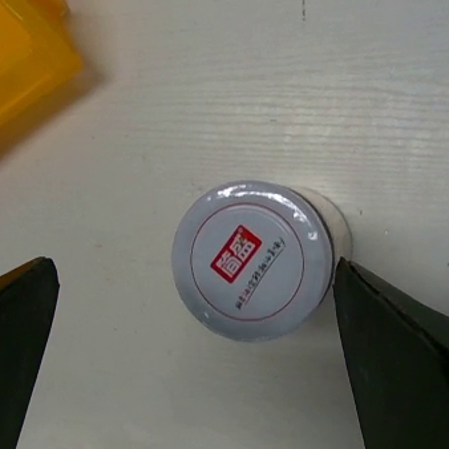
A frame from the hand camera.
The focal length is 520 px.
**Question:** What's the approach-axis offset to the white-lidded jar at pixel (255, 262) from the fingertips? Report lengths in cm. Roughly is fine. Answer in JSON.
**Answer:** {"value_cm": 3}

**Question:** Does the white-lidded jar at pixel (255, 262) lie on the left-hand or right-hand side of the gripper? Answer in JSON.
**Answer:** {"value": "right"}

